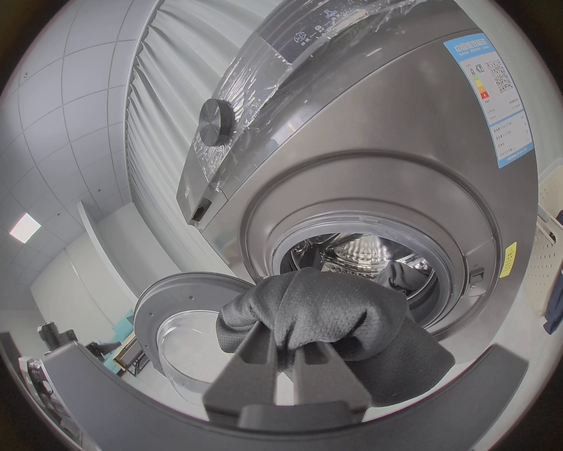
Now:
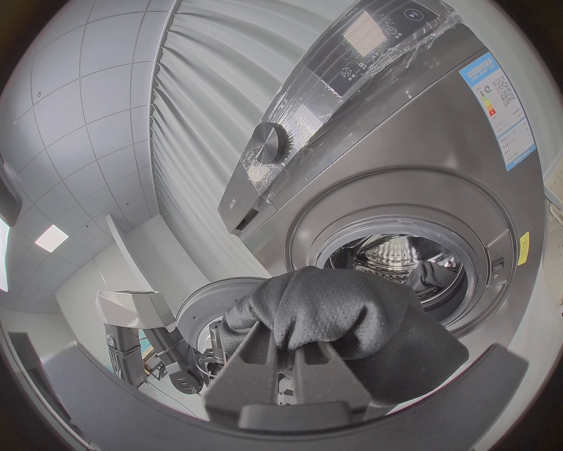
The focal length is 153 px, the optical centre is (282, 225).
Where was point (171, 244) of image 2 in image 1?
[143, 234]
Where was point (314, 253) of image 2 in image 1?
[270, 249]
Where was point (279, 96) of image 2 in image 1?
[230, 69]
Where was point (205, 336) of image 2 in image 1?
[162, 332]
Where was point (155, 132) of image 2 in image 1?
[131, 114]
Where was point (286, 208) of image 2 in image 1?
[236, 198]
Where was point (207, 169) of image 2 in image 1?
[179, 156]
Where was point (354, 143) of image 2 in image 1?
[307, 120]
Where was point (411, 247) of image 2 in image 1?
[382, 246]
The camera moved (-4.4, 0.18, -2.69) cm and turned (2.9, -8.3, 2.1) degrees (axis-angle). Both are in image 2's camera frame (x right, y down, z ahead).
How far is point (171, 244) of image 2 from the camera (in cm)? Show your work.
Match in image 1: (143, 234)
Lens distortion: too large to triangulate
Depth ≈ 329.0 cm
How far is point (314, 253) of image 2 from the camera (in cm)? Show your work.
Match in image 1: (270, 249)
Lens distortion: small
Without the rotation = (270, 249) rotated by (-2.9, 8.3, -2.1) degrees = (293, 257)
Disparity in x = 293 - 314 = -21 px
Pixels from centre = 293 - 282 = 11 px
Depth = (focal length · move right - pixels from centre · move ahead) / disparity = (153 · (-4.4) - 11 · (-2.69)) / (-21) = (-673.2 - (-29.59)) / (-21) = -643.61 / (-21) = 30.6 cm
